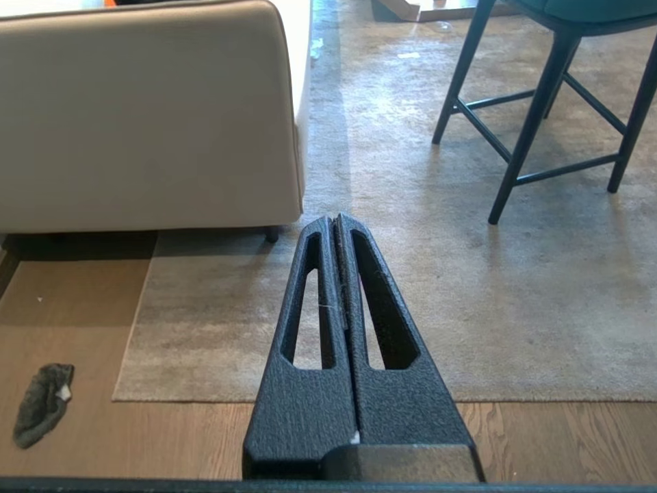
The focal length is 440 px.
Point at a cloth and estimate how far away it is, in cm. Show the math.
Position in the image: (42, 404)
Opposite edges: (23, 397), (64, 413)
Span in the image = √((64 − 23)² + (413 − 397)²) = 44 px
True span ≈ 10.4 cm
Depth = focal length × true span ÷ span in the image = 440 × 10.4 ÷ 44 = 104.0 cm
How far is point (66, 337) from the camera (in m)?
1.110
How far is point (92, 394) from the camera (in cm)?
101.6
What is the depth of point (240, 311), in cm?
110.7
